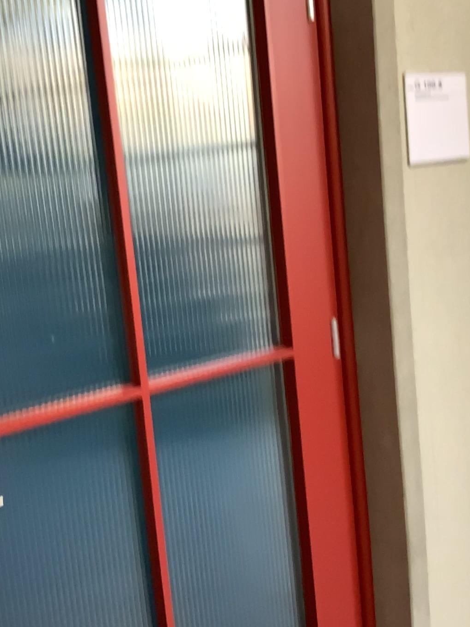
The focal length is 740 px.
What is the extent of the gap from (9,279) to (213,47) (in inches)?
35.2

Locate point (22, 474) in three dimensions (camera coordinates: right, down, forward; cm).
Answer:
(-40, 30, 142)

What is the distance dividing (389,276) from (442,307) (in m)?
0.23

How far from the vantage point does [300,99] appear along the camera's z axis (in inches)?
65.9

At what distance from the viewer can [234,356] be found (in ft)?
5.42

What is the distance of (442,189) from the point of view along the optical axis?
186 centimetres

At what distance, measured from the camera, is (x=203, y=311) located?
165 cm

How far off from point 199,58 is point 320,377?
824 mm

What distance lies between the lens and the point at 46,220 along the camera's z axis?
54.9 inches

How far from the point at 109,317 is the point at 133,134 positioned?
37cm

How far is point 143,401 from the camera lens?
150 centimetres

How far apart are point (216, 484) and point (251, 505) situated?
124 mm

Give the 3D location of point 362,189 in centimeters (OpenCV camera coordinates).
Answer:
(29, -29, 172)

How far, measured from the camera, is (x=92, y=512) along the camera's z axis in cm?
151

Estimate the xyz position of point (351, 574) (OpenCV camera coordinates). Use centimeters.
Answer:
(29, 65, 192)

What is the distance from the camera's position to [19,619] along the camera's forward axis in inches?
56.1

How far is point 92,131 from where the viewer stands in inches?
55.4

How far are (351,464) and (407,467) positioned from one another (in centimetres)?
14

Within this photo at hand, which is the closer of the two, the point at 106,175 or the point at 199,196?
the point at 106,175

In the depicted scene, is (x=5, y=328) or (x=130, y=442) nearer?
(x=5, y=328)
